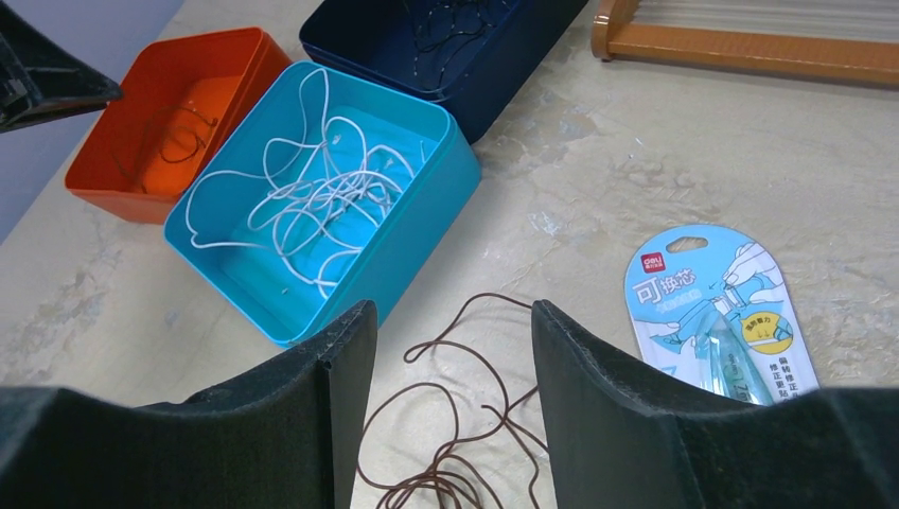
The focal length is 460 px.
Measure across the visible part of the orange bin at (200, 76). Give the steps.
Actual span ≈ 21.1 cm
Edges: (97, 205), (237, 29)
Span in pixels = √((237 - 97)² + (205 - 29)²) = 225 px
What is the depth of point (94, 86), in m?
0.355
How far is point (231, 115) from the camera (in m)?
0.388
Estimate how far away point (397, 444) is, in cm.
28.3
